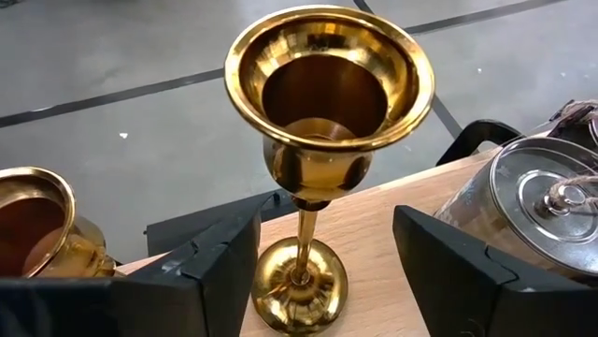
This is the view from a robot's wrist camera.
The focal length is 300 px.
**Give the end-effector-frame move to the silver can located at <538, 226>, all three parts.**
10.7 centimeters right, 2.0 centimeters down and 3.3 centimeters forward

